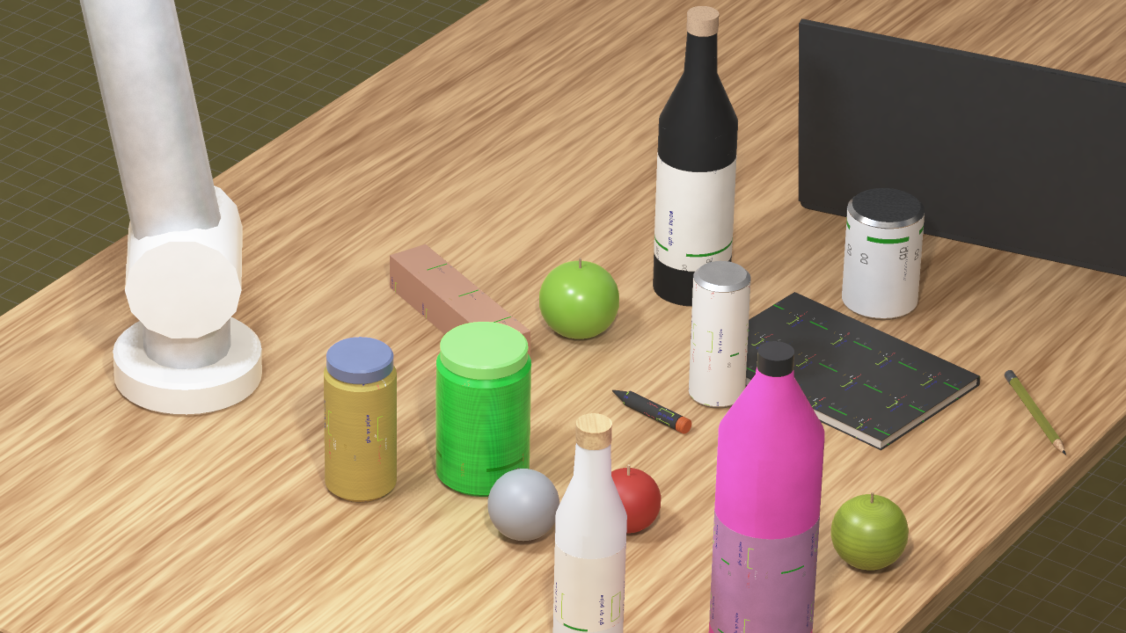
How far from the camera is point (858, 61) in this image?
4.054 meters

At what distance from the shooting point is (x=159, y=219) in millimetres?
3764

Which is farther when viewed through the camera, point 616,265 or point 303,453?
point 616,265

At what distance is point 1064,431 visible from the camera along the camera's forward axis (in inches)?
151.68

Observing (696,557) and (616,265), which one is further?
(616,265)

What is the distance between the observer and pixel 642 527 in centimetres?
368.0

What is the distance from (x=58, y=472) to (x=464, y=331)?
0.394m

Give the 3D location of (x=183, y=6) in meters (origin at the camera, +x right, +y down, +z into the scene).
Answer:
(-0.543, -0.444, 5.930)

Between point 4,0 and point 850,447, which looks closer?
point 850,447

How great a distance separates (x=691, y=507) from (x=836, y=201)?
0.550m

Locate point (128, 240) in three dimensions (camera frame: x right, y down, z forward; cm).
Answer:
(-40.3, -7.1, 384.4)

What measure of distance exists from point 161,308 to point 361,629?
0.409 metres

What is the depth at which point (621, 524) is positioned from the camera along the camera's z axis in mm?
3460

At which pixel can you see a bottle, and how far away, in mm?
(767, 504), 3402 mm

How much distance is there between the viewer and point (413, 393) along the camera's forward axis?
12.747 ft

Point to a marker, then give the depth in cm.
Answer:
[654,411], 384.5 cm

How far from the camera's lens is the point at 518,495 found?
11.954 feet

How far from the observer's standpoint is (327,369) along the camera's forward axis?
144.71 inches

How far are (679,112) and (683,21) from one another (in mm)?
619
